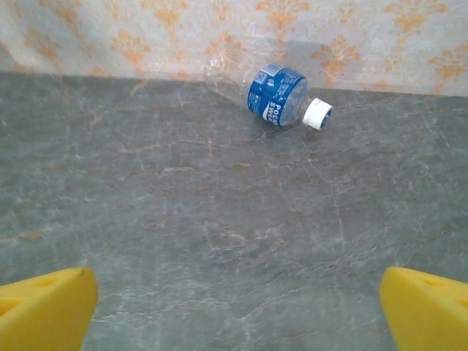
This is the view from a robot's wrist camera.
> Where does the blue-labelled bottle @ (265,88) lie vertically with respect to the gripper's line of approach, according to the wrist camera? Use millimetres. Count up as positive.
19
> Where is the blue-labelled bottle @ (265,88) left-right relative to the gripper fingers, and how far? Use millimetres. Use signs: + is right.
31
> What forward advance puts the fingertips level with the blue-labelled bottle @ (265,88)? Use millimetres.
257
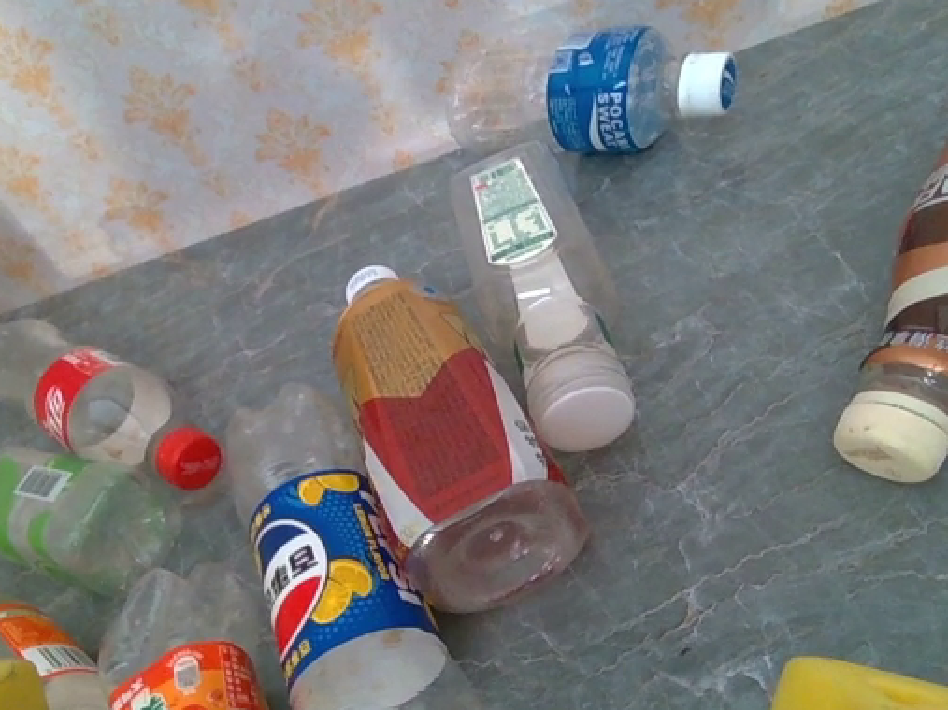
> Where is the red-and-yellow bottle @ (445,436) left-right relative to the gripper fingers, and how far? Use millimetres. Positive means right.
14
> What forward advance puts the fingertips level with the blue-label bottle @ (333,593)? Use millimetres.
129
